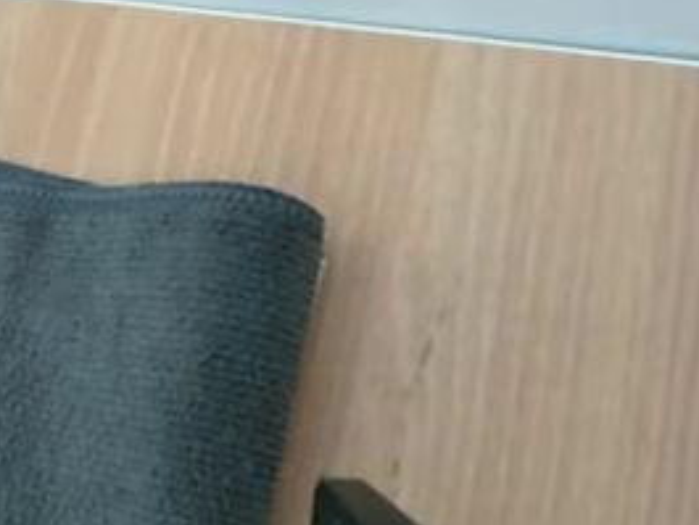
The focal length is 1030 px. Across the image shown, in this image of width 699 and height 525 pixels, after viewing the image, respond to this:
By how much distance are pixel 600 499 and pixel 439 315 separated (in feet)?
0.148

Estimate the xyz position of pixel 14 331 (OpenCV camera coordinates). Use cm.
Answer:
(-7.4, 1.5, 21.9)

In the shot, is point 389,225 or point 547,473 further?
point 389,225

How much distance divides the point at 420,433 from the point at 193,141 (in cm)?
8.3

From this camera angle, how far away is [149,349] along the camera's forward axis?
21.4 cm

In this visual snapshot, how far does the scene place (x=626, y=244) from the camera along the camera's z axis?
0.213 m

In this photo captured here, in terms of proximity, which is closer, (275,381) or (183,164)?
(275,381)

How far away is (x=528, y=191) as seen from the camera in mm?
219

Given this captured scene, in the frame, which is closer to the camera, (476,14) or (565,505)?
(565,505)

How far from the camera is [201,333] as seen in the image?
0.213m

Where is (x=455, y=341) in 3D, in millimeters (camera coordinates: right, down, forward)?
(20, 16, 210)

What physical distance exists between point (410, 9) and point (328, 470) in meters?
0.102

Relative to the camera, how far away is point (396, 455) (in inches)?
7.97

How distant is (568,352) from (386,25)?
84 millimetres

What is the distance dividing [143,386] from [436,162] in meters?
0.078

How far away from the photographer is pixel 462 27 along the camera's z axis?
9.16 inches

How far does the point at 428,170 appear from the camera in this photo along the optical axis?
0.223 m

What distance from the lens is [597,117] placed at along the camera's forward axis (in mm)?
224

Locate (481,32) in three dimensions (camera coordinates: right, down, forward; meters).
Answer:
(0.028, -0.051, 0.233)

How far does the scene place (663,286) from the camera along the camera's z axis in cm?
21.0

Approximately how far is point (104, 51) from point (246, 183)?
5.4cm
